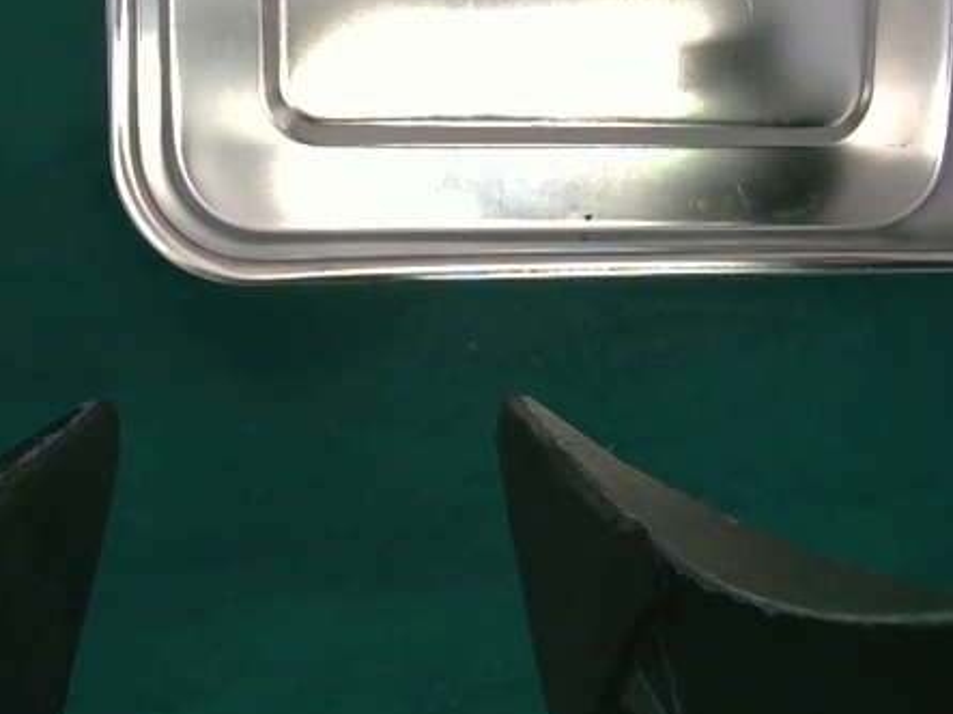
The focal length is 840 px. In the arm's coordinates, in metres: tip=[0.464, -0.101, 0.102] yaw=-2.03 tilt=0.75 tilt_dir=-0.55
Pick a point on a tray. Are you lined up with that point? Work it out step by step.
Tray: pixel (463, 11)
Where the gripper would land if lowered vertically: (297, 333)
Offset right in the picture ~ 0.045 m
Offset up in the picture ~ 0.088 m
Picture right, in the arm's axes = (cos(yaw), sin(yaw)) = (cos(-2.03), sin(-2.03)) = (-0.443, -0.896)
Picture up, in the arm's axes = (-sin(yaw), cos(yaw)) = (0.896, -0.443)
Move = offset right * picture right + offset up * picture up = 0.045 * (-0.443, -0.896) + 0.088 * (0.896, -0.443) = (0.059, -0.079) m
Target = tip + move = (0.464, -0.101) + (0.059, -0.079) = (0.523, -0.180) m
Length of the move = sqrt(0.059**2 + (-0.079)**2) = 0.099 m
Lined up (within 0.02 m)? 0.099 >= 0.02, so no
